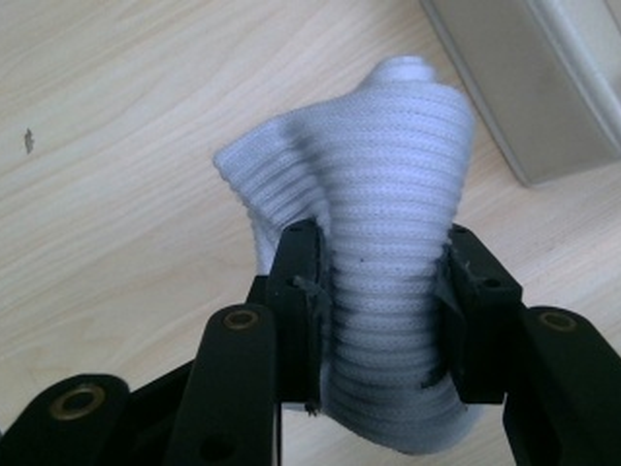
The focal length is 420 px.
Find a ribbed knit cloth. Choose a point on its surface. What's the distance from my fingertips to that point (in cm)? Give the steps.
Where the fingertips would meet: at (373, 261), depth ≈ 11.4 cm
Ribbed knit cloth: at (354, 164), depth ≈ 9.5 cm
Ahead = object depth - fingertip depth = 9.5 - 11.4 = -1.9 cm
Right of the fingertips ≈ -0.6 cm
Down from the fingertips ≈ -2.3 cm
Straight-line distance = √(ahead² + right² + down²) = √((-1.9)² + (-0.6)² + (-2.3)²) = 3.0 cm
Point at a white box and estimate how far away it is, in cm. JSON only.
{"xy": [602, 78], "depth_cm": 17.7}
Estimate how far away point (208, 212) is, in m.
0.278
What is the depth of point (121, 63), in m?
0.277
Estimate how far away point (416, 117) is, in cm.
9.3
